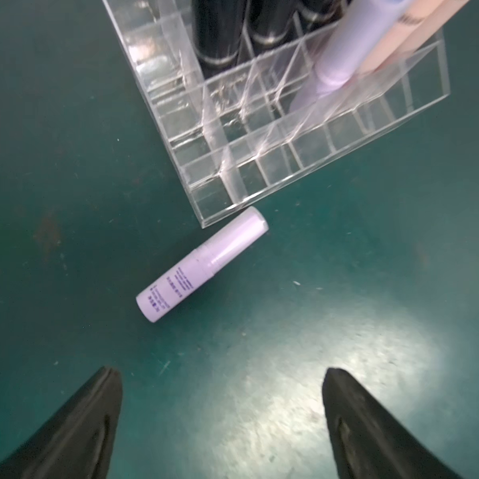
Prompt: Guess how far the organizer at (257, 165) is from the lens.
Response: I'd say 16.4 cm.

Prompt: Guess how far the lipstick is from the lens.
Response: I'd say 14.5 cm.

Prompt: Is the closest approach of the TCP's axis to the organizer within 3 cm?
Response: no

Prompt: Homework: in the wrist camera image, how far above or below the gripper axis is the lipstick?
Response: 0.5 cm up in the wrist view.

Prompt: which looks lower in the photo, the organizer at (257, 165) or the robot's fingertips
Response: In the photo, the robot's fingertips appear lower than the organizer at (257, 165).

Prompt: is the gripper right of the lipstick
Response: yes

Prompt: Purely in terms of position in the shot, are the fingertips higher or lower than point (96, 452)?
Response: In the shot, the fingertips appear higher than point (96, 452).

